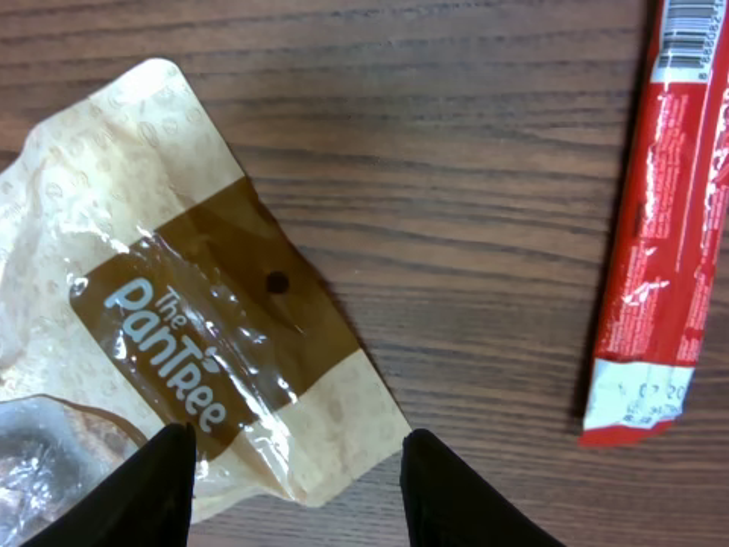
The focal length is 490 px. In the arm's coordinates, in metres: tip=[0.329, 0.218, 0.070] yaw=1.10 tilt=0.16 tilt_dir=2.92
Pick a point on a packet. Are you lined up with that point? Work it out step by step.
Packet: at (706, 40)
Going straight down, the gripper lands at: (312, 319)
Gap right in the image ≈ 0.104 m
Gap up in the image ≈ 0.083 m
Image right, in the arm's axes = (cos(yaw), sin(yaw)) = (cos(1.10), sin(1.10)) = (0.454, 0.891)
Image up, in the arm's axes = (-sin(yaw), cos(yaw)) = (-0.891, 0.454)
Move = gap right · image right + gap up · image up = 0.104 · (0.454, 0.891) + 0.083 · (-0.891, 0.454) = (-0.027, 0.130) m
Goal = tip + move = (0.329, 0.218) + (-0.027, 0.130) = (0.302, 0.348) m
Length of the move = √((-0.027)² + 0.130²) = 0.133 m
Lined up (within 0.02 m)? 0.133 ≥ 0.02, so no
